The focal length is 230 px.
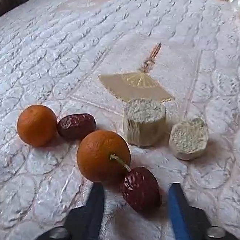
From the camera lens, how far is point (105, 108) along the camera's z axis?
0.617 ft

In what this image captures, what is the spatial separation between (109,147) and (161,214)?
50 mm

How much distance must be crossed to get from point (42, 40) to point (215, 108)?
248mm

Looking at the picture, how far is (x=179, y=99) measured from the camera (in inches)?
7.32

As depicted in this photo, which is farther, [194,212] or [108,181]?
[108,181]

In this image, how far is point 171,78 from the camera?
20.7 cm

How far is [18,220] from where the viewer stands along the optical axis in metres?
0.13

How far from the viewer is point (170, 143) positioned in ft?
0.47

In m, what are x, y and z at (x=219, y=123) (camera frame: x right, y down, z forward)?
(0.078, 0.003, 0.164)

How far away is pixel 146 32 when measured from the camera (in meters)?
0.28

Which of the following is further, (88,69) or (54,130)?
(88,69)

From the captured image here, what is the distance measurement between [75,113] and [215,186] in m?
0.12

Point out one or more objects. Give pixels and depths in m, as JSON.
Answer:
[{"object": "date", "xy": [141, 193], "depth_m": 0.119}, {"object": "orange", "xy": [102, 154], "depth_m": 0.124}]

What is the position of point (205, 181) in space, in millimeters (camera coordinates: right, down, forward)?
(54, 39, 133)

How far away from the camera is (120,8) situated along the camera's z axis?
346 millimetres

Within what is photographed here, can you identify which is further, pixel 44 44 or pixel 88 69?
pixel 44 44

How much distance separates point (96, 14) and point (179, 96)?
228 millimetres

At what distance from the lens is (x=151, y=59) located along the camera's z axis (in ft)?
0.76
